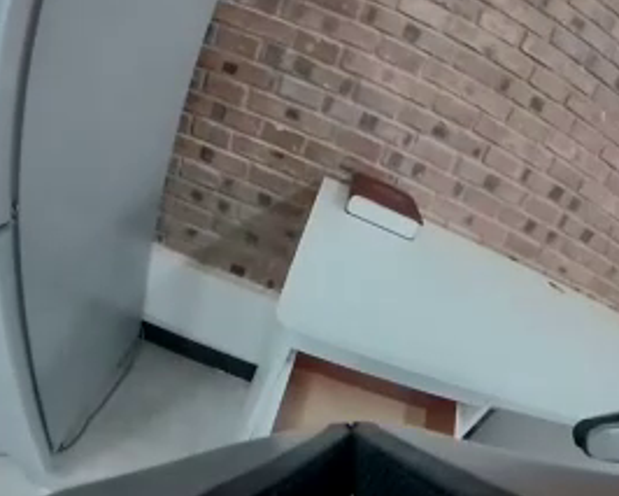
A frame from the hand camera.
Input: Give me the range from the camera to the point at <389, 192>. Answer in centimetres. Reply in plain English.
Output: I'd say 81.7cm.
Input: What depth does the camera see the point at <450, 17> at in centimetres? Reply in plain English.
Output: It's 70.4cm away.
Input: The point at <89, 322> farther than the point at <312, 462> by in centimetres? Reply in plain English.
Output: Something like 66.8cm.
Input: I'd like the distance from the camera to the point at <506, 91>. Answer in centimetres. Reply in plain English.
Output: 75.4cm, roughly.
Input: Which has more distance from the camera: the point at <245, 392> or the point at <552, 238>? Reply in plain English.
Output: That would be the point at <245, 392>.
